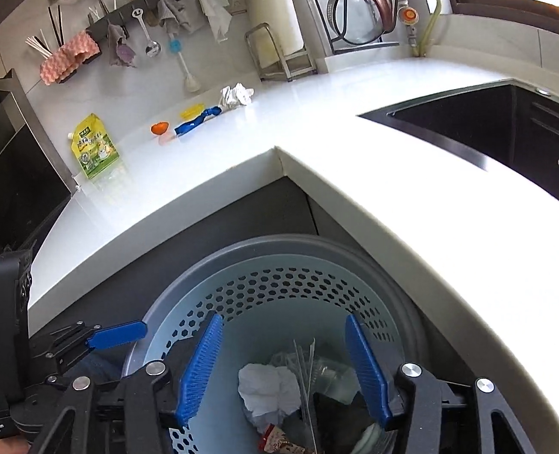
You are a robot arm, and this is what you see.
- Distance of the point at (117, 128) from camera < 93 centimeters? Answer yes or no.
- yes
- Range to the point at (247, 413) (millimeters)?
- Roughly 317 millimeters from the viewpoint.
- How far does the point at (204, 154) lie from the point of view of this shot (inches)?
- I'd estimate 12.6 inches.
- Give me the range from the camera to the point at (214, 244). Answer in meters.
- Approximately 0.297 meters.
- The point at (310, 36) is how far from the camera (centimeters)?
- About 50.7 centimeters from the camera.
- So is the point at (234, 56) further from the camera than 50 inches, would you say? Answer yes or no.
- no
